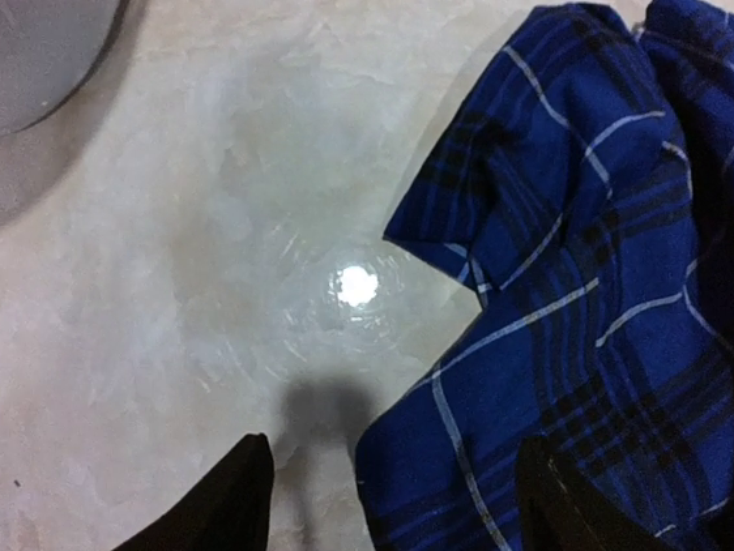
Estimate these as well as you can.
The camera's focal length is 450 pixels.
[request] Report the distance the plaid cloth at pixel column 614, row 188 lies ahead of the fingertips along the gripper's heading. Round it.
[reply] 10cm
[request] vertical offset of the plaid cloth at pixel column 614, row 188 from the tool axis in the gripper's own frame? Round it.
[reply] Up 3cm
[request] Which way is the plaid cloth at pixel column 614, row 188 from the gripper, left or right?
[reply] Right
